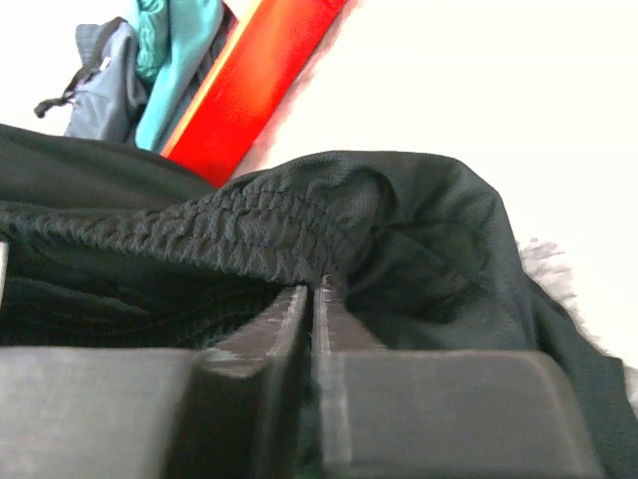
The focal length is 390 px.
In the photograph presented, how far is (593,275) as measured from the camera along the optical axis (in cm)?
17.6

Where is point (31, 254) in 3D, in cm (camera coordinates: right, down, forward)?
(-12.7, 0.8, 16.7)

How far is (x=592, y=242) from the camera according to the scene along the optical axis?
18.0 cm

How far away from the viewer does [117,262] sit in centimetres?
16.9

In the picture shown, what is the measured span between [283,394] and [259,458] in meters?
0.011

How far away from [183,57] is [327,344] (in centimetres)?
35.7

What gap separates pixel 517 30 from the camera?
23.4 centimetres

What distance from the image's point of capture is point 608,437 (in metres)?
0.153

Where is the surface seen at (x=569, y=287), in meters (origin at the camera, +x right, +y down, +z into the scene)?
(0.113, 0.024, 0.181)

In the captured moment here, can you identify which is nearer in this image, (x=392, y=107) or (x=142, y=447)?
(x=142, y=447)

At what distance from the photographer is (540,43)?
0.222 meters

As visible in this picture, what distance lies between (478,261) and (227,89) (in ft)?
0.896

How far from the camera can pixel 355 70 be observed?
33.1 cm

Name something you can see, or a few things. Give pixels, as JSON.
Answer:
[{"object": "shorts", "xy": [269, 230]}]

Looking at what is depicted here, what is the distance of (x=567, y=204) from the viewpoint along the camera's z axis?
0.631ft

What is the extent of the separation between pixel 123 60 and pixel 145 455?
421 mm

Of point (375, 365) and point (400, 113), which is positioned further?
point (400, 113)
